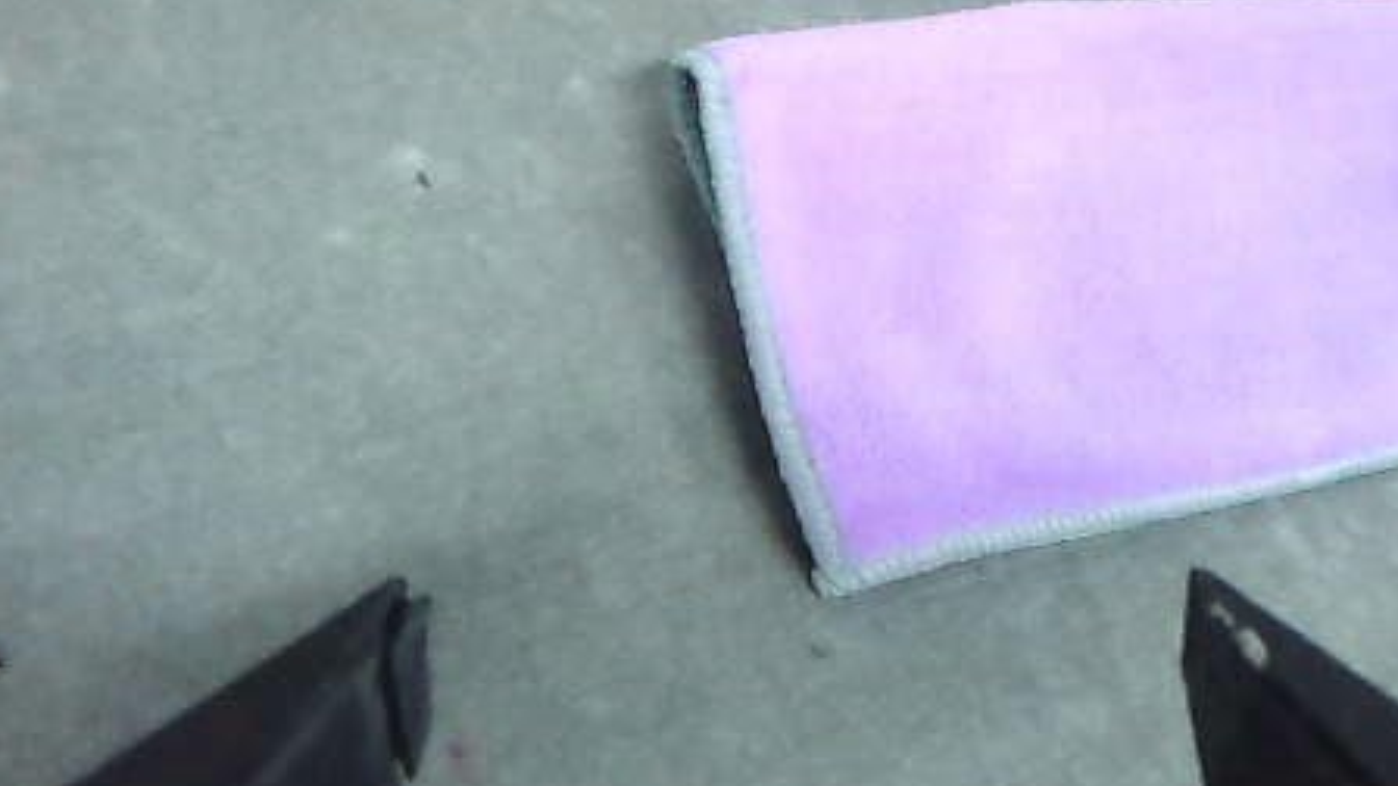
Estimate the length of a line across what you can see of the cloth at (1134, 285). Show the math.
True span ≈ 13.0 cm
Endpoints: (1071, 0), (1185, 511)
Apparent span = √((1185 - 1071)² + (511 - 0)²) = 524 px
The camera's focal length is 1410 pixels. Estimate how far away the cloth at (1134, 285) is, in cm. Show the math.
Distance = focal length · true span / apparent span = 1410 · 13.0 / 524 = 35.0 cm
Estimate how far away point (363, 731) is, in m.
0.107
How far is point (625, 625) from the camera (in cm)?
26.2
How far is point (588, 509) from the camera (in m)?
0.270
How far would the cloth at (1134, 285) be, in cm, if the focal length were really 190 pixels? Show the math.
Distance = focal length · true span / apparent span = 190 · 13.0 / 524 = 4.7 cm
